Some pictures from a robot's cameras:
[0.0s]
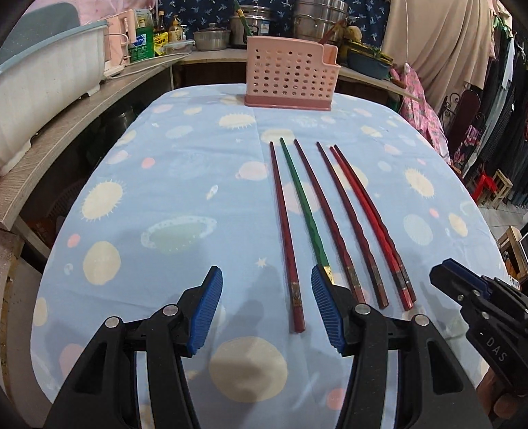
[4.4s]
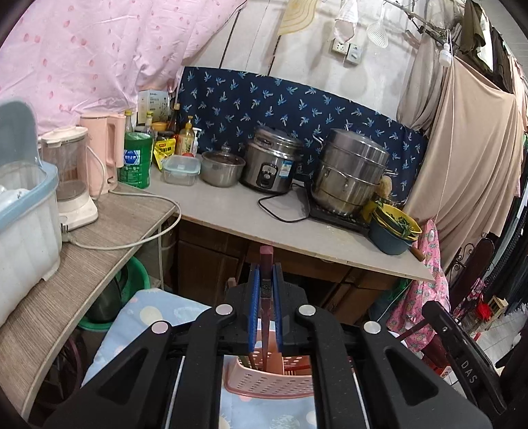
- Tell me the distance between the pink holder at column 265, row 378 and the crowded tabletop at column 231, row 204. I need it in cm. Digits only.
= 60.5
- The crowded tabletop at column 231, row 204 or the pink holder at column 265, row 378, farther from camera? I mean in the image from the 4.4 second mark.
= crowded tabletop
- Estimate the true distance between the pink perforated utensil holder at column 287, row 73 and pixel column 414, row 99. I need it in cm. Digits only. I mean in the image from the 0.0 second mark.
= 80.3
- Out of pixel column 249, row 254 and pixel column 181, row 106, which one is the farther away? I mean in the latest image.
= pixel column 181, row 106
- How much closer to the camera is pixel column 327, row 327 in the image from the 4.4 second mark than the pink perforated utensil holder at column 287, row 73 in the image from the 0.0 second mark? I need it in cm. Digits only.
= 26.8
